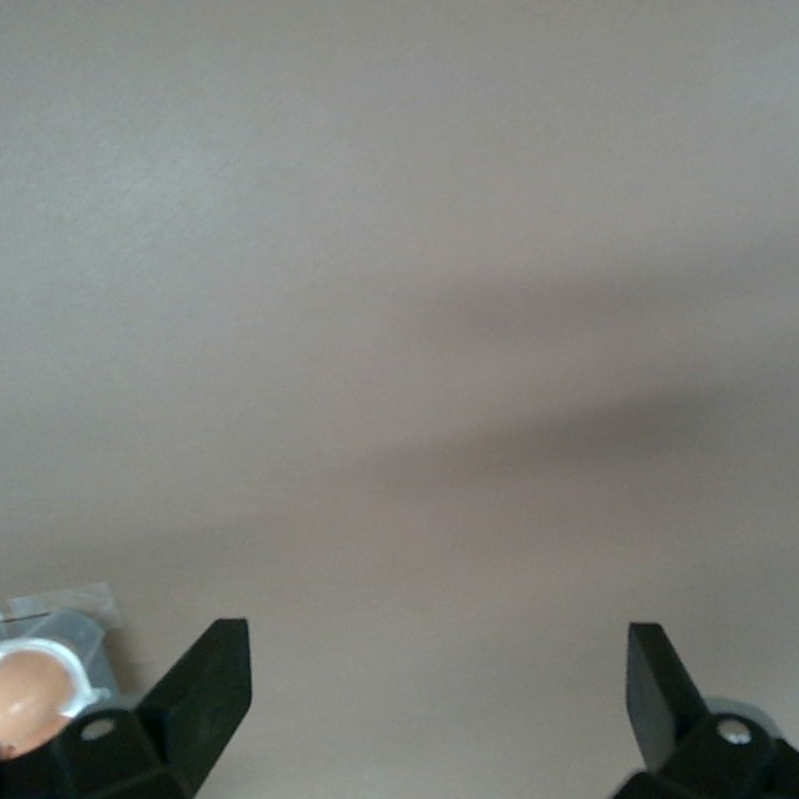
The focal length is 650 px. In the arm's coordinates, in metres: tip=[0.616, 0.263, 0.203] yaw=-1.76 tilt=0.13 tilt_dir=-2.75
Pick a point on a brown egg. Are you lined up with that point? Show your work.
Brown egg: at (14, 703)
Where the gripper would land: (436, 425)
Gap right in the image ≈ -0.224 m
Gap up in the image ≈ -0.132 m
Image right, in the arm's axes = (cos(yaw), sin(yaw)) = (cos(-1.76), sin(-1.76)) = (-0.188, -0.982)
Image up, in the arm's axes = (-sin(yaw), cos(yaw)) = (0.982, -0.188)
Move = gap right * image right + gap up * image up = -0.224 * (-0.188, -0.982) + (-0.132) * (0.982, -0.188) = (-0.088, 0.245) m
Goal = tip + move = (0.616, 0.263) + (-0.088, 0.245) = (0.528, 0.508) m
Distance to move = sqrt((-0.088)^2 + 0.245^2) = 0.260 m
Lined up (within 0.02 m)? 0.260 >= 0.02, so no
